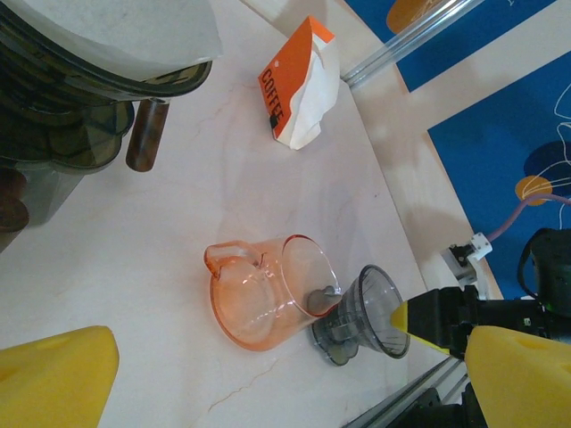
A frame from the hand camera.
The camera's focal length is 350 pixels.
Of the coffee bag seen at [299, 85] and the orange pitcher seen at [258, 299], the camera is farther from the coffee bag.
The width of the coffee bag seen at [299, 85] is 0.155 meters.
